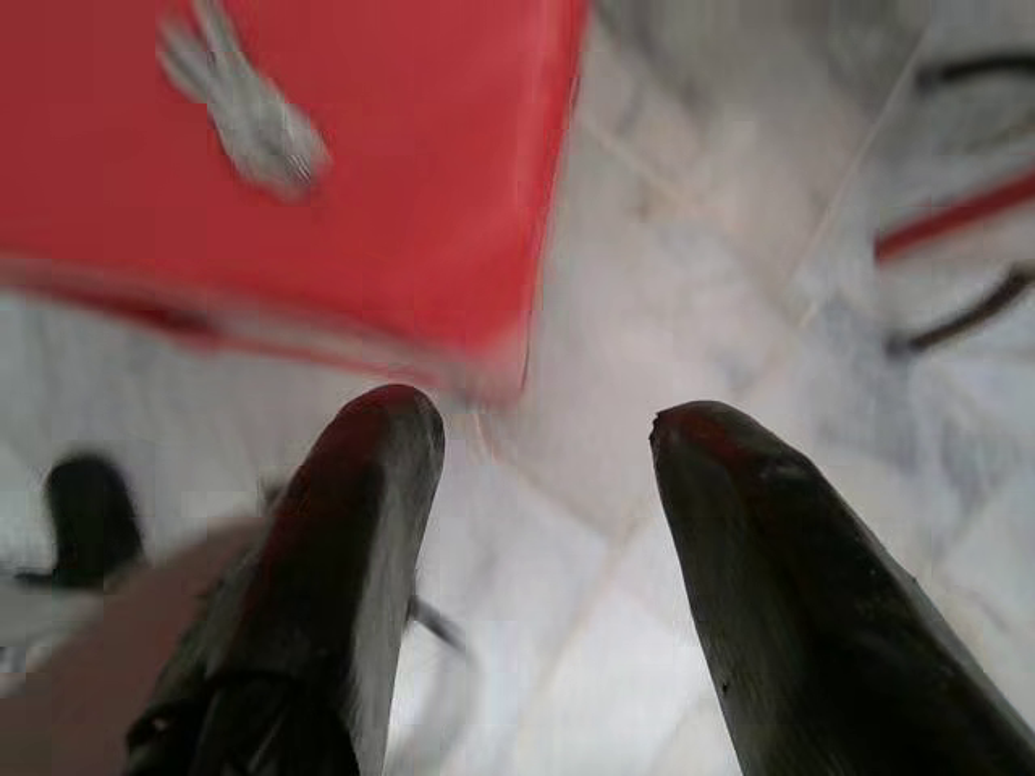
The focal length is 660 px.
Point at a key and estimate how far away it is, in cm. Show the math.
Position in the image: (243, 107)
Endpoints: (213, 124), (271, 80)
Apparent size = √((271 - 213)² + (124 - 80)²) = 73 px
Actual size ≈ 1.8 cm
Distance = focal length × actual size / apparent size = 660 × 1.8 / 73 = 16.3 cm
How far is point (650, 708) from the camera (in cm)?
65.0
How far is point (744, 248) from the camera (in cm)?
61.2
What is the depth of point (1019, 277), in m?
0.559
